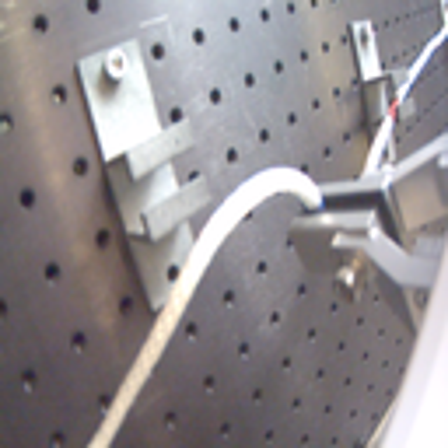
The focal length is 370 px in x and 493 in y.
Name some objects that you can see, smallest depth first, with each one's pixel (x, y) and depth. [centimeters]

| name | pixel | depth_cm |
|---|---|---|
| silver metal bracket | [134, 148] | 12.6 |
| metal bolt | [117, 64] | 14.5 |
| silver metal bracket | [376, 82] | 25.1 |

